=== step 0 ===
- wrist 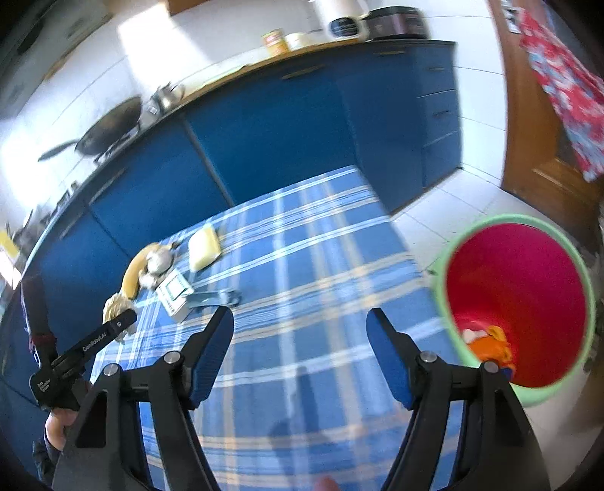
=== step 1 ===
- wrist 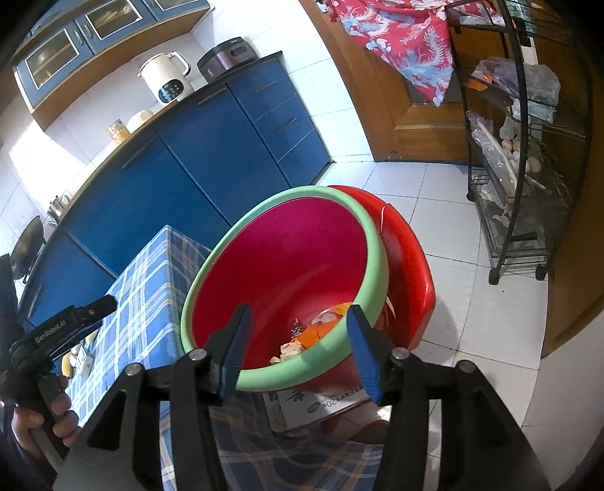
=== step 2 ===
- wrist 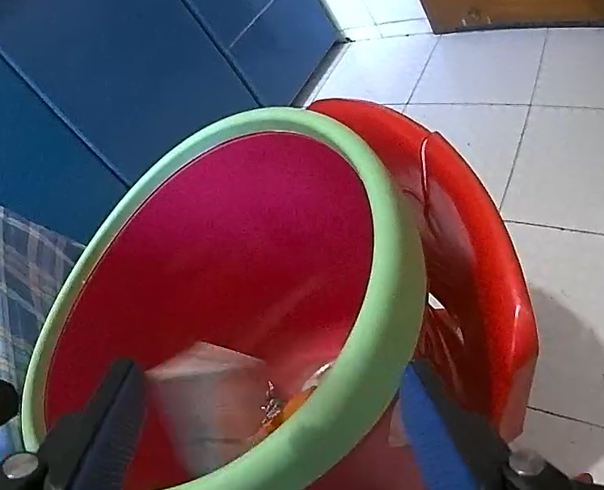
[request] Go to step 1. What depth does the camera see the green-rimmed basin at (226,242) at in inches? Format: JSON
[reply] {"value_in": 13.0}
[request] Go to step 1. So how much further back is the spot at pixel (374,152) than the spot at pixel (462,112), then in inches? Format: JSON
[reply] {"value_in": 18.8}
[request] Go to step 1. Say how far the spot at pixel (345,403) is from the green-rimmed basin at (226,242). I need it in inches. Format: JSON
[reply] {"value_in": 12.9}
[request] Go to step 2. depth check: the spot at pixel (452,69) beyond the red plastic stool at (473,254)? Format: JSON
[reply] {"value": true}
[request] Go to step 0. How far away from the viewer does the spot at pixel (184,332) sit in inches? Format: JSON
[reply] {"value_in": 10.3}
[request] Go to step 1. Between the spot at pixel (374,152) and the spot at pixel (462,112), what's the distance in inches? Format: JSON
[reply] {"value_in": 21.8}
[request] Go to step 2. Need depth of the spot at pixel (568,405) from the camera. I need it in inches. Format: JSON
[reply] {"value_in": 22.8}
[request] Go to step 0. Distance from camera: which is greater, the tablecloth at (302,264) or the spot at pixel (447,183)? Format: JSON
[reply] {"value": "spot at pixel (447,183)"}
